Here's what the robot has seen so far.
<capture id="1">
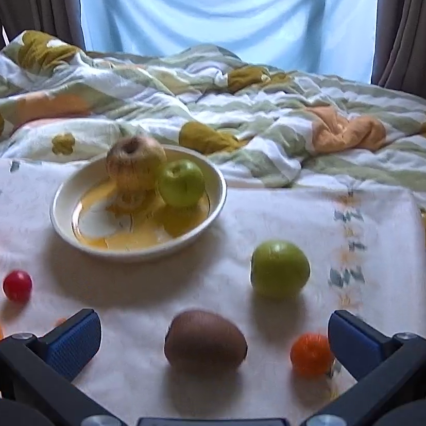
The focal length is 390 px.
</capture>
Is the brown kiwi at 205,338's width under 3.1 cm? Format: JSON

{"result": false}

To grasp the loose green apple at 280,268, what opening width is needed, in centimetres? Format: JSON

{"result_cm": 5.2}

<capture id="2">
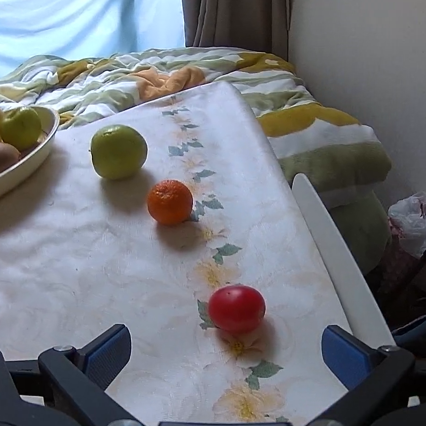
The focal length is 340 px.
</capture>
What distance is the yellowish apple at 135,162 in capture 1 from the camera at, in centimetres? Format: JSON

{"result_cm": 42.4}

